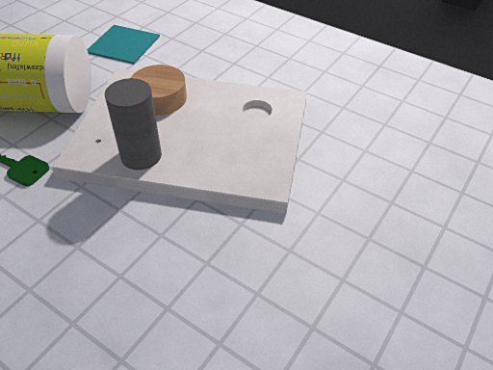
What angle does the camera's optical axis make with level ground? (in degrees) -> 48
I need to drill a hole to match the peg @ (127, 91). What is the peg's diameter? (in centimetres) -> 3.1
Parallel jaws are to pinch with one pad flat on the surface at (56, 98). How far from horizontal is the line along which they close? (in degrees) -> 3
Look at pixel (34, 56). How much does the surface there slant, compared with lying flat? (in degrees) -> 30
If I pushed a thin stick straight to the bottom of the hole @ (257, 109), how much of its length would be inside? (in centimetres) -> 0.7
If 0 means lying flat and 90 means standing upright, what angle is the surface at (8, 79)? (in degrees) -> 64
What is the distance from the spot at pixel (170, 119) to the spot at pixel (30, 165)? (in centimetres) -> 11.6
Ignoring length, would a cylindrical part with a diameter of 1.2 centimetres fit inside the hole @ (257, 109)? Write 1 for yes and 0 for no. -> 1
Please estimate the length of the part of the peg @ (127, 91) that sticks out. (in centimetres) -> 6.0
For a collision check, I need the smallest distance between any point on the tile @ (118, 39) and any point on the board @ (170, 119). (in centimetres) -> 2.6
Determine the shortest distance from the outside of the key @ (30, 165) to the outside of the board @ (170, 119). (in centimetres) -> 0.9
